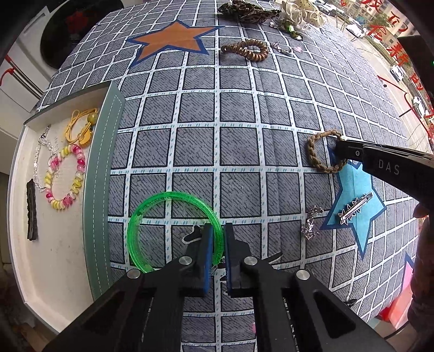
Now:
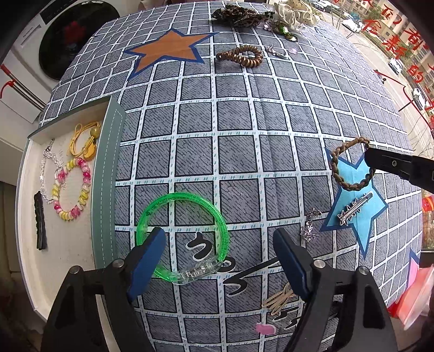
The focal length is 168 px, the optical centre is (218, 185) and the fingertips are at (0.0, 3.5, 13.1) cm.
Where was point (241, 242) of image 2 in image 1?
[240, 238]
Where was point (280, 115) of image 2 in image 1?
[284, 110]
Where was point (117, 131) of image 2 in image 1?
[115, 118]
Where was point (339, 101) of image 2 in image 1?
[342, 101]
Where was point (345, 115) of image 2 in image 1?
[347, 115]
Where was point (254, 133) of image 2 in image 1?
[257, 126]
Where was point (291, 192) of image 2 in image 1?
[292, 188]
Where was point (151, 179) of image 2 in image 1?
[148, 168]
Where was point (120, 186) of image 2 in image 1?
[116, 174]
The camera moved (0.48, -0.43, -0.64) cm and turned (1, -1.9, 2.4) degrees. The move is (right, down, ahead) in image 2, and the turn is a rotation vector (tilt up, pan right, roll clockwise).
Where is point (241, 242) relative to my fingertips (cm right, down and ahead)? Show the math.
Same point in image 1: (240, 238)
Lens distortion: small
Without the rotation = (240, 238) rotated by (-1, 1.9, -2.4) degrees = (248, 240)
Parallax in x = 248 - 241 = 7 px, too small to triangulate
Estimated depth: about 13.7 cm
Right of the camera: about 1.9 cm
Down from the camera: about 5.0 cm
From the fingertips = (right, down, depth) - fingertips = (1.9, 5.0, 13.7) - (0.0, 3.5, 13.1) = (1.9, 1.5, 0.6) cm
Is that point where the fingertips would close? maybe
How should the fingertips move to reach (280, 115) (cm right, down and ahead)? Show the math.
Same point in image 1: (284, 110)
Lens distortion: too large to triangulate
Estimated depth: about 16.2 cm
Right of the camera: about 6.7 cm
Down from the camera: about -7.6 cm
From the fingertips = (right, down, depth) - fingertips = (6.7, -7.6, 16.2) - (0.0, 3.5, 13.1) = (6.7, -11.1, 3.1) cm
Is that point where the fingertips would close? no
